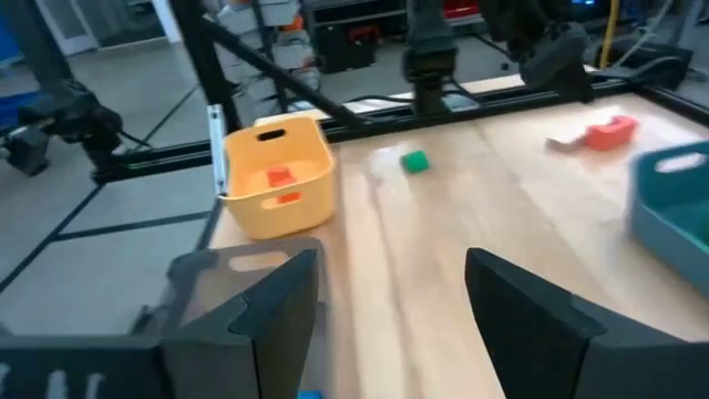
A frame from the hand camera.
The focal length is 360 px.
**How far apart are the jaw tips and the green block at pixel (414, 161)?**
The gap is 43.0 cm.

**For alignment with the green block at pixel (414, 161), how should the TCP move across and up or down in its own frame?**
Move 7.5 cm right and 7.5 cm down.

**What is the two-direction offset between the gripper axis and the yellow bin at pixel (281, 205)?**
Move 9.8 cm left and 9.7 cm down.

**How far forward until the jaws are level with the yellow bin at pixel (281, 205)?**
Still 29.5 cm.

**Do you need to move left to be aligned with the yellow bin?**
Yes

